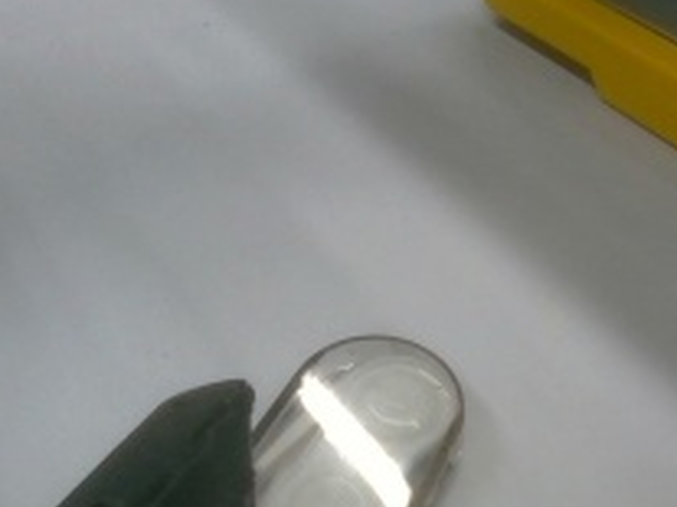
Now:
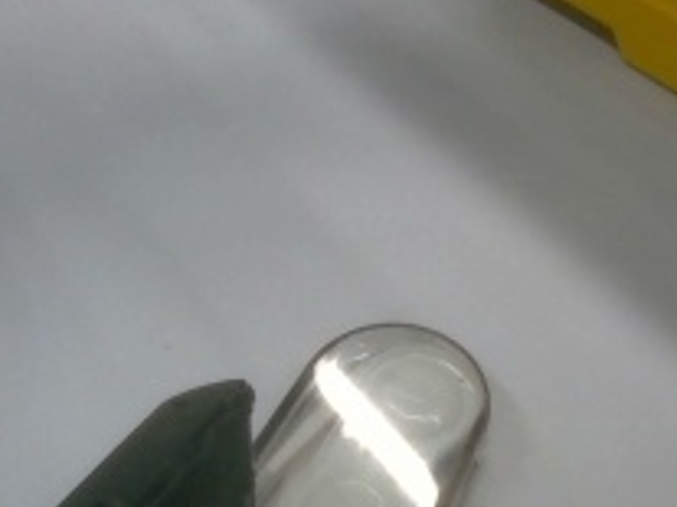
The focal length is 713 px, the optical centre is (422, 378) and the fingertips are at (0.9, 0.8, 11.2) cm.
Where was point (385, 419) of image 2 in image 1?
[363, 426]
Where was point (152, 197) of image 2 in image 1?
[153, 217]
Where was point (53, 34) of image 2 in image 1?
[65, 65]
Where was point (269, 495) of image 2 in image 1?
[260, 492]
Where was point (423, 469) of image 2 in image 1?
[396, 472]
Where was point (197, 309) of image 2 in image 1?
[193, 320]
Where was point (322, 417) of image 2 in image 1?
[306, 423]
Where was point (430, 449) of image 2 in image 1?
[407, 451]
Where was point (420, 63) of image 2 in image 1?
[409, 97]
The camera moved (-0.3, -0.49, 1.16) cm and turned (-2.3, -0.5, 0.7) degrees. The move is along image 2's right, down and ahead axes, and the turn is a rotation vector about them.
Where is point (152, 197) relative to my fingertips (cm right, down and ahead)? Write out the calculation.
Match in image 1: (153, 217)
Lens distortion: small
With the camera's turn undone = (153, 217) rotated by (2.3, 0.5, -0.7) degrees = (155, 191)
Disparity in y = 191 - 197 = -6 px, too small to triangulate
Depth ≈ 20.5 cm
Right of the camera = (x - centre x) · depth / focal length = (152 - 422) · 20.5 / 713 = -7.8 cm
Down from the camera = (y - centre y) · depth / focal length = (197 - 378) · 20.5 / 713 = -5.2 cm
Offset = (right, down, depth) - fingertips = (-7.8, -5.2, 20.5) - (0.9, 0.8, 11.2) = (-8.7, -6.0, 9.3) cm
Would closing now pinch that exact spot? no
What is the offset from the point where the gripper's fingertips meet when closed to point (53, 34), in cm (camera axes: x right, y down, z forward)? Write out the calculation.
Match in image 1: (65, 65)
Lens distortion: small
With the camera's turn undone = (65, 65) rotated by (2.3, 0.5, -0.7) degrees = (62, 36)
Disparity in x = 62 - 53 = 9 px, too small to triangulate
Depth ≈ 25.3 cm
Right of the camera ≈ -13.2 cm
Down from the camera ≈ -12.4 cm
Offset = (right, down, depth) - fingertips = (-13.2, -12.4, 25.3) - (0.9, 0.8, 11.2) = (-14.1, -13.2, 14.1) cm
Would closing now pinch that exact spot? no
